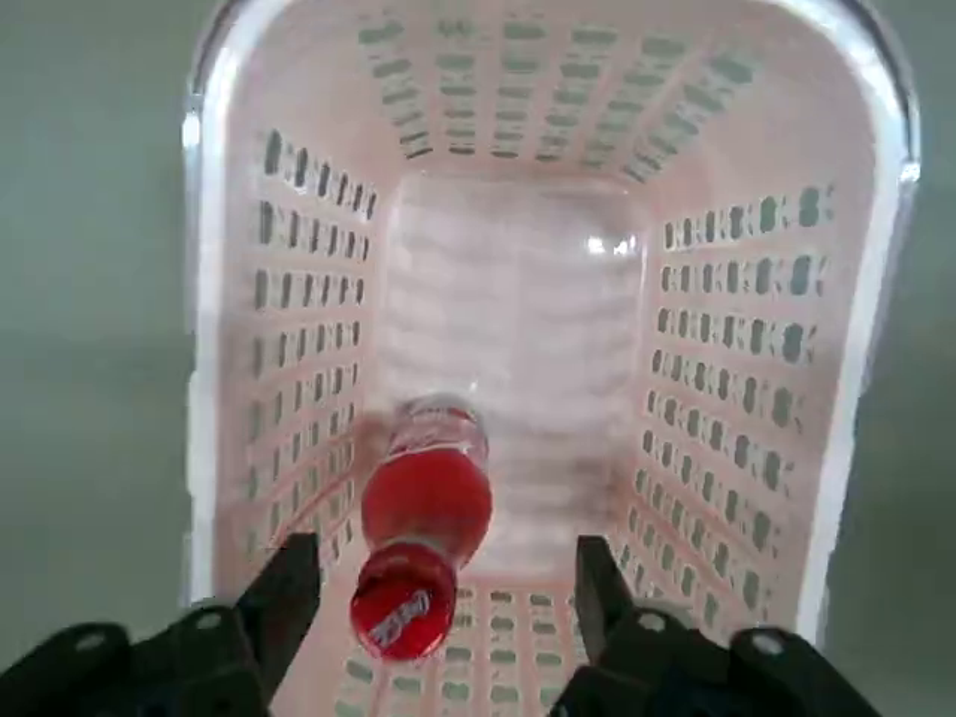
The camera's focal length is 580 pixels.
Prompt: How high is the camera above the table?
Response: It's 32.7 centimeters up.

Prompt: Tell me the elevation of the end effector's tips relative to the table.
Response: I'd estimate 18.0 centimeters.

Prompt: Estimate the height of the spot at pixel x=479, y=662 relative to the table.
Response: Its height is 7.1 centimeters.

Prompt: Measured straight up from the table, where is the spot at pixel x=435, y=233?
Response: Its height is 0.0 centimeters.

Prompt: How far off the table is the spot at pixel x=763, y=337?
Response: It's 11.6 centimeters up.

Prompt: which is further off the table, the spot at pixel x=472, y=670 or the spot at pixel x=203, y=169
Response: It's the spot at pixel x=203, y=169.

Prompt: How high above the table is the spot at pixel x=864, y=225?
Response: It's 16.0 centimeters up.

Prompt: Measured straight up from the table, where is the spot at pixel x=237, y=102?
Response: It's 15.9 centimeters up.

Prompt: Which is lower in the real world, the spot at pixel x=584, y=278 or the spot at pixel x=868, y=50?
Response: The spot at pixel x=584, y=278 is lower.

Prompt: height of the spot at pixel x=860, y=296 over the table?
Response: It's 15.9 centimeters up.

